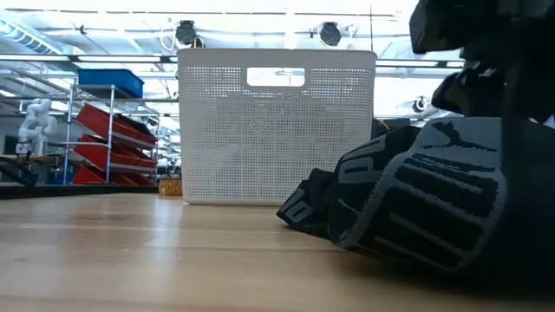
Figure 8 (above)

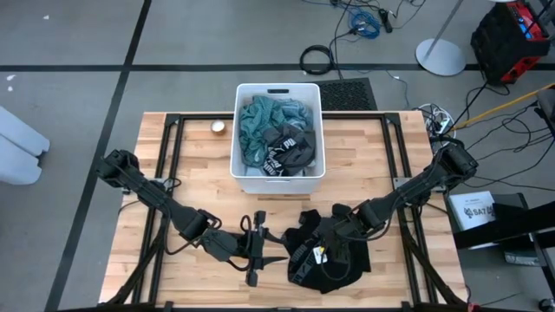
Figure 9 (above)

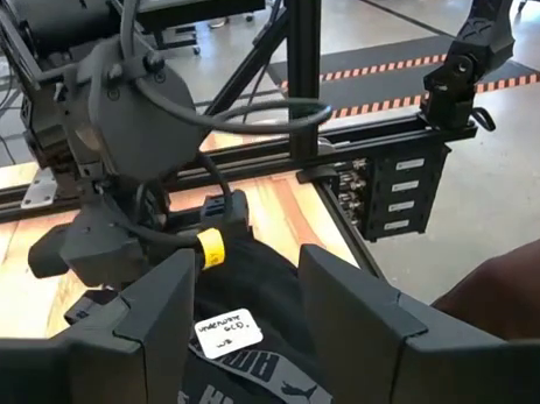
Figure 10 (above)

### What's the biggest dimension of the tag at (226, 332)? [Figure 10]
53 mm.

